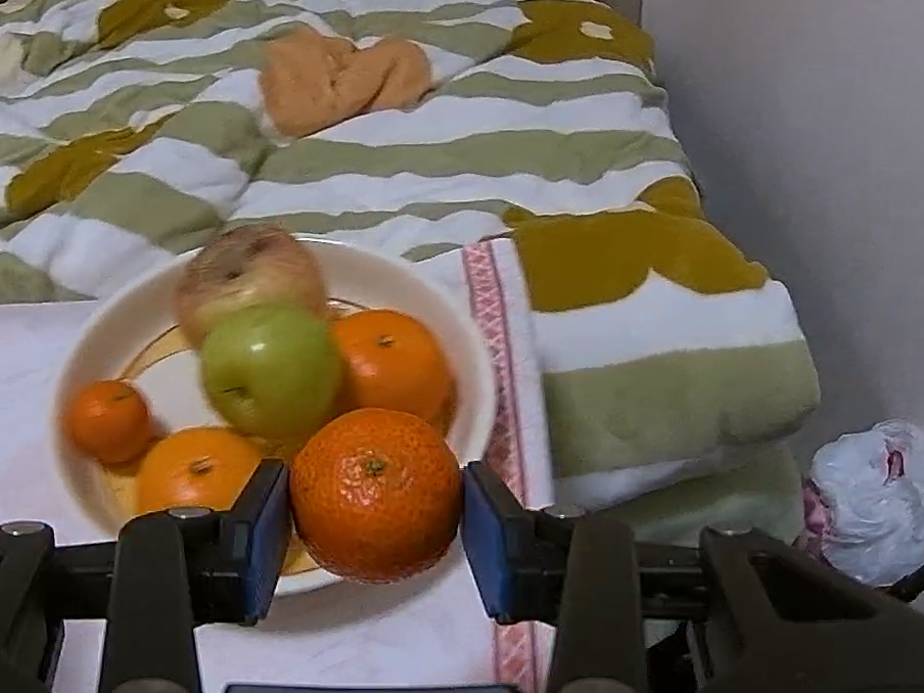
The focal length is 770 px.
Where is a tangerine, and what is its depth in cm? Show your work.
Location: (373, 482)
Opposite edges: (376, 408), (376, 581)
Span in the image = 581 - 408 = 173 px
Physical span ~ 3.1 cm
Distance = focal length * physical span / span in the image = 770 * 3.1 / 173 = 13.8 cm
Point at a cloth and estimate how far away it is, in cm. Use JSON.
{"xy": [44, 146], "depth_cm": 86.8}
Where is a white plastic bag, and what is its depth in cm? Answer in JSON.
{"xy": [879, 478], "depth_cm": 56.9}
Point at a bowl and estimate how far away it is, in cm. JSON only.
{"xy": [130, 339], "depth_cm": 37.1}
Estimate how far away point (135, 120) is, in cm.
89.8
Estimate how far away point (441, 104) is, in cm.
88.3
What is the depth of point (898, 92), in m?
0.578
